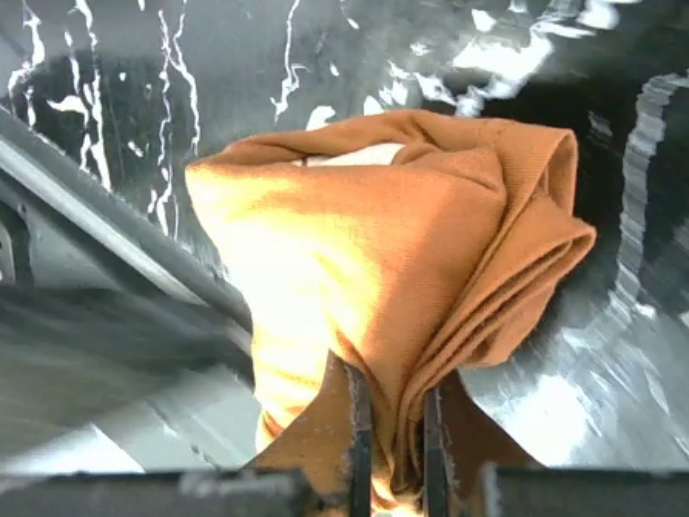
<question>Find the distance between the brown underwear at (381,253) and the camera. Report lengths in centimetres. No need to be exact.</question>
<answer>about 11 cm</answer>
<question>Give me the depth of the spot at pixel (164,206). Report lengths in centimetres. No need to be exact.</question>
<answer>about 24 cm</answer>
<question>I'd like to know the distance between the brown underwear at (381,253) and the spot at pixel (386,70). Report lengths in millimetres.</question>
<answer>about 73 mm</answer>
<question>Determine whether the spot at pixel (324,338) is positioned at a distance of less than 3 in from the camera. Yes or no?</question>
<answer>no</answer>
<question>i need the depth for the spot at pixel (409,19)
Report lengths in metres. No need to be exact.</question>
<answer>about 0.15 m</answer>
